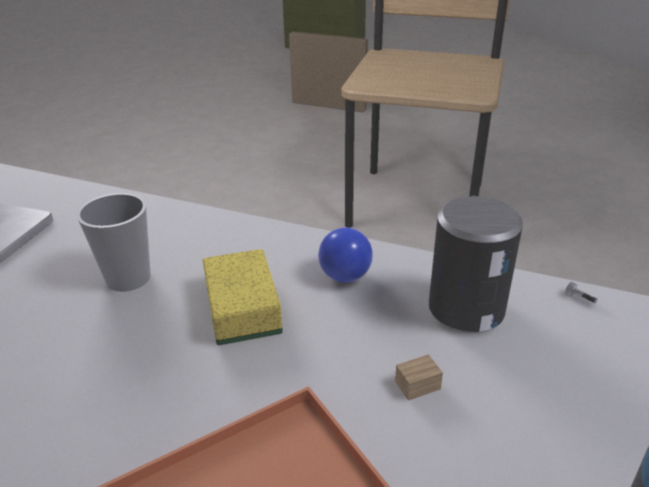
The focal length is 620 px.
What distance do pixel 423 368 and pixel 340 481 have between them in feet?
0.39

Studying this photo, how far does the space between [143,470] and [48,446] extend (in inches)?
3.55

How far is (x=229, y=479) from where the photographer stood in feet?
1.48

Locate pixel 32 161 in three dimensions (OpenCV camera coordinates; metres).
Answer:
(-1.151, -0.321, 2.425)

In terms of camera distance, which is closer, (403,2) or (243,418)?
(243,418)

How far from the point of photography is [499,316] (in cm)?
57.4

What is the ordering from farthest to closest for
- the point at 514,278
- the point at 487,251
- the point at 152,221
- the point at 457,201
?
the point at 152,221, the point at 514,278, the point at 457,201, the point at 487,251

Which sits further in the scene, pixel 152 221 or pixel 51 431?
pixel 152 221

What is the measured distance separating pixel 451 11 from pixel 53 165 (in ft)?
5.19

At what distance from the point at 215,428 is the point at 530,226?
1683 millimetres

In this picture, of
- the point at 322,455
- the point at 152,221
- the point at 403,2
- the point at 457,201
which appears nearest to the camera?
the point at 322,455

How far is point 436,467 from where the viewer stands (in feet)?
1.51

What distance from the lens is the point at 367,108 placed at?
2830mm

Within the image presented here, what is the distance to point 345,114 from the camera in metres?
1.78

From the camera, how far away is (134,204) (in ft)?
2.09

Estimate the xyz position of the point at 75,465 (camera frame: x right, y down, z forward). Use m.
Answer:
(-0.188, 0.168, 0.465)

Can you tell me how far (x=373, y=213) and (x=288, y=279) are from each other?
143.4cm

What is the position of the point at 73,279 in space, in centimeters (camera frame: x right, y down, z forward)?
(-26.8, 3.9, 65.7)

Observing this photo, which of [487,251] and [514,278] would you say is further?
[514,278]

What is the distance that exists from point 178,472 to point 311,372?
141 mm

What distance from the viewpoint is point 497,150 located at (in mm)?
2447

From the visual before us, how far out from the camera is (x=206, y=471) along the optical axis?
0.46 m

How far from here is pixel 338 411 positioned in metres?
0.51
